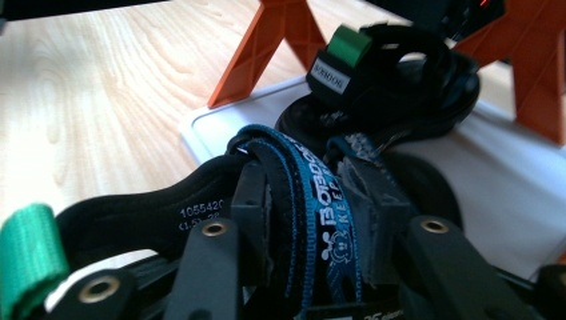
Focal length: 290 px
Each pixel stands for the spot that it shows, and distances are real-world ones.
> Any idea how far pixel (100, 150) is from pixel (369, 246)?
Roughly 22.2 cm.
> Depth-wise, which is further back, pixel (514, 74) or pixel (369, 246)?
Pixel (514, 74).
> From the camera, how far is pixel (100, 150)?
Roughly 22.3 cm.
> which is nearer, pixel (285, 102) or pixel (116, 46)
Pixel (285, 102).
